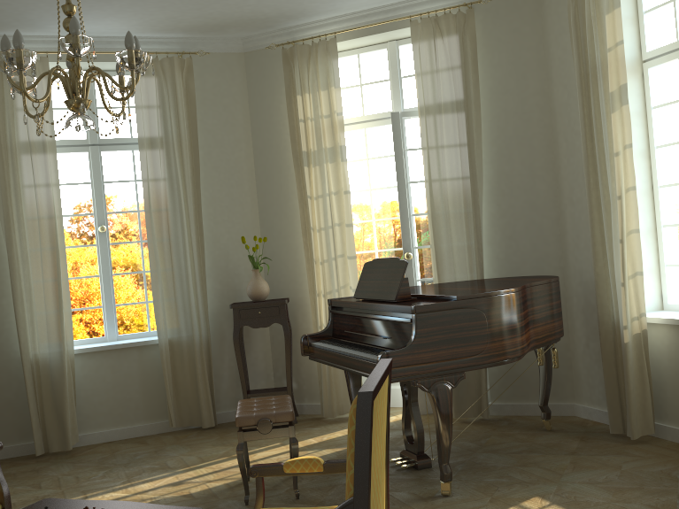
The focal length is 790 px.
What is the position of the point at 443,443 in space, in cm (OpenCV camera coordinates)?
(61, 112, 463)

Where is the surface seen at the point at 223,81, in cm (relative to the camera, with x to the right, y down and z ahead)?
(-110, -164, 747)

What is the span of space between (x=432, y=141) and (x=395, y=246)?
1.18 meters

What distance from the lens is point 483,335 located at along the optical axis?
4.72m

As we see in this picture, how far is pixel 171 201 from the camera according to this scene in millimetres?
7096

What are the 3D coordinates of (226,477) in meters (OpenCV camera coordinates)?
(-0.80, 1.57, 5.50)

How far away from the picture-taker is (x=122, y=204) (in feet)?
24.3

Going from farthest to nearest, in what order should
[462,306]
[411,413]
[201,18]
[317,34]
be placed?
[317,34] > [201,18] > [411,413] > [462,306]

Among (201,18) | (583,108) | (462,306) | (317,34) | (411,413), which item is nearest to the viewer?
(462,306)

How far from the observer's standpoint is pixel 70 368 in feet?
22.1

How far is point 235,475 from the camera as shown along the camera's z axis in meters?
5.52

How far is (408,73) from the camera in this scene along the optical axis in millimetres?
7210

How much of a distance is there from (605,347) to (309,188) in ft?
9.56

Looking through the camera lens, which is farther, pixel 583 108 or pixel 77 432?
pixel 77 432

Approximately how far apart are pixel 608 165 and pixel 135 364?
4.37 meters

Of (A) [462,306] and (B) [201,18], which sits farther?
(B) [201,18]

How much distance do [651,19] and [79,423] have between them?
18.7ft

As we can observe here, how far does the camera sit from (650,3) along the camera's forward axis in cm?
571

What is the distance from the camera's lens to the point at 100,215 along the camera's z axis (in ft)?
24.0

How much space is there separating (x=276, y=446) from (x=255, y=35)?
3764 mm

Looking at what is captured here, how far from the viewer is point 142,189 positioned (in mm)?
7488

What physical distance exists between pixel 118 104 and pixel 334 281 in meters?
2.66

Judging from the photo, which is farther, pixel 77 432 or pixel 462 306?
pixel 77 432
